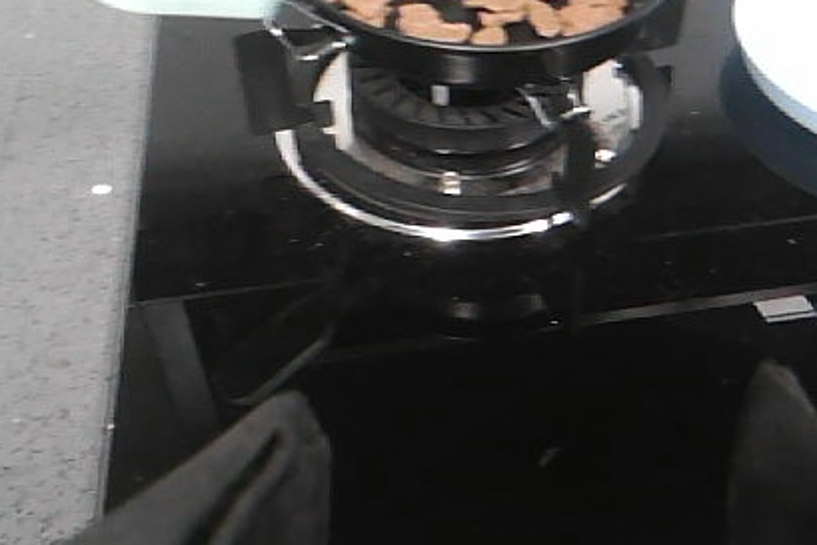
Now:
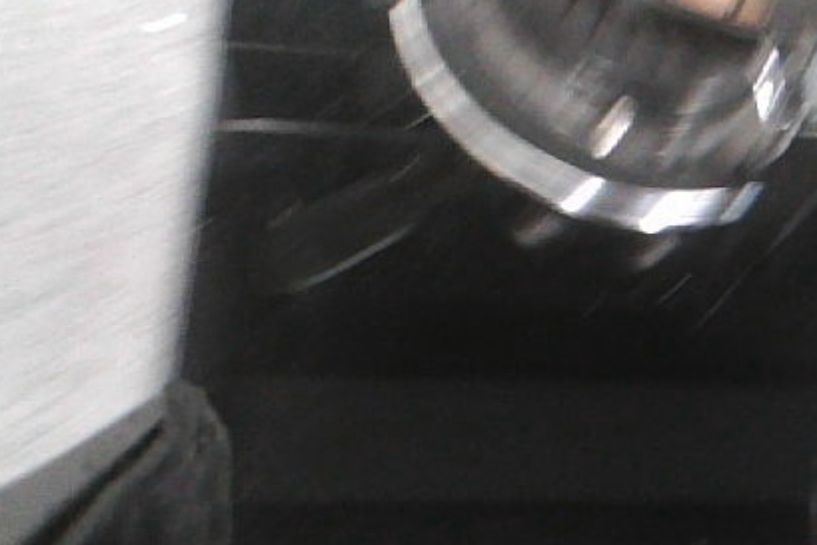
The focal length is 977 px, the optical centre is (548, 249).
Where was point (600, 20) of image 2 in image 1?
[421, 106]
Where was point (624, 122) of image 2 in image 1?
[458, 176]
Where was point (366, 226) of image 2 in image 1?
[267, 286]
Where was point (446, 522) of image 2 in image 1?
[349, 470]
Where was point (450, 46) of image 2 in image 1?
[318, 153]
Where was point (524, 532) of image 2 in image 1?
[415, 467]
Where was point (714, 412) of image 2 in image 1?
[564, 361]
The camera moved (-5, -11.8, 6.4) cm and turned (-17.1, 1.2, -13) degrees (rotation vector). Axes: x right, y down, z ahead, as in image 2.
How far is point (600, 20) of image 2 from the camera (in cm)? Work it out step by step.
In image 1: (421, 106)
Lens distortion: small
With the camera's turn undone = (421, 106) rotated by (17.1, -1.2, 13) degrees = (461, -245)
Parallax in y = -245 − 20 = -265 px
Pixels from centre = -245 − 249 = -494 px
Depth = (focal length × move down − pixels from centre × move ahead) ÷ parallax = (977 × (-11.8) − (-494) × 6.4) ÷ (-265) = (-11528.6 − (-3161.6)) ÷ (-265) = -8367 ÷ (-265) = 31.6 cm
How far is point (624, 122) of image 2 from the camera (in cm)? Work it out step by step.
In image 1: (458, 176)
Lens distortion: small
With the camera's turn undone = (458, 176) rotated by (17.1, -1.2, 13) degrees = (485, -154)
Parallax in y = -154 − 122 = -276 px
Pixels from centre = -154 − 249 = -403 px
Depth = (focal length × move down − pixels from centre × move ahead) ÷ parallax = (977 × (-11.8) − (-403) × 6.4) ÷ (-276) = (-11528.6 − (-2579.2)) ÷ (-276) = -8949.4 ÷ (-276) = 32.4 cm
